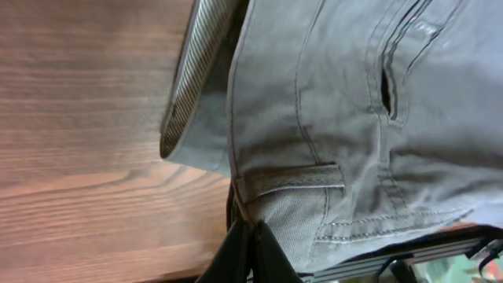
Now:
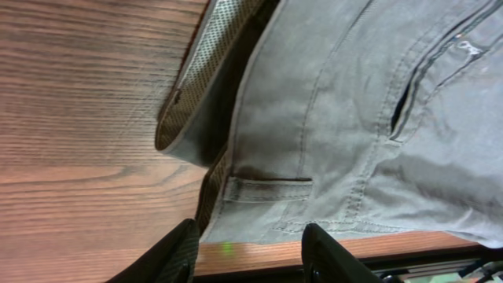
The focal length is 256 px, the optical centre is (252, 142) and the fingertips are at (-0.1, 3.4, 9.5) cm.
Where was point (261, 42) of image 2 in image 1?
[236, 57]
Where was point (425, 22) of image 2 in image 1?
[376, 11]
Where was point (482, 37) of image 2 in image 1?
[434, 16]
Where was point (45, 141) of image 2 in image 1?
[59, 152]
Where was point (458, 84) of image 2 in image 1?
[426, 62]
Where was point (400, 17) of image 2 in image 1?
[352, 11]
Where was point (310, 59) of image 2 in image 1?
[283, 64]
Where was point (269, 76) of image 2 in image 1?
[251, 86]
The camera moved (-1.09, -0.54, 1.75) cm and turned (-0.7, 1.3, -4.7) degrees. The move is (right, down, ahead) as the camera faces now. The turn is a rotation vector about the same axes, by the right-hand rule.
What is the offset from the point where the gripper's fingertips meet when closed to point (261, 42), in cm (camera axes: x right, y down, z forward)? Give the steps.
Match in image 1: (236, 57)
Lens distortion: small
Corrected for the turn = (236, 57) rotated by (0.7, -1.3, 4.7) degrees = (237, 52)
Shift in x = 237 - 261 = -24 px
Pixels from centre = 237 - 252 = -15 px
Depth = (focal length * move right - pixels from centre * move ahead) / shift = (256 * (-1.09) - (-15) * 1.75) / (-24) = (-279.04 - (-26.25)) / (-24) = -252.79 / (-24) = 10.5 cm
Right of the camera = (x - centre x) * depth / focal length = (261 - 252) * 10.5 / 256 = 0.4 cm
Down from the camera = (y - centre y) * depth / focal length = (42 - 142) * 10.5 / 256 = -4.1 cm
Offset = (right, down, depth) - fingertips = (0.4, -4.1, 10.5) - (-0.1, 3.4, 9.5) = (0.5, -7.5, 1.0) cm
Is that point where the fingertips would close? no
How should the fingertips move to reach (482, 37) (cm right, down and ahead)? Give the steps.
Match in image 1: (434, 16)
Lens distortion: small
Corrected for the turn = (434, 16) rotated by (0.7, -1.3, 4.7) degrees = (436, 29)
Shift in x = 436 - 482 = -46 px
Pixels from centre = 436 - 252 = 184 px
Depth = (focal length * move right - pixels from centre * move ahead) / shift = (256 * (-1.09) - 184 * 1.75) / (-46) = (-279.04 - 322) / (-46) = -601.04 / (-46) = 13.1 cm
Right of the camera = (x - centre x) * depth / focal length = (482 - 252) * 13.1 / 256 = 11.8 cm
Down from the camera = (y - centre y) * depth / focal length = (37 - 142) * 13.1 / 256 = -5.4 cm
Offset = (right, down, depth) - fingertips = (11.8, -5.4, 13.1) - (-0.1, 3.4, 9.5) = (11.9, -8.8, 3.6) cm
Is that point where the fingertips would close? no
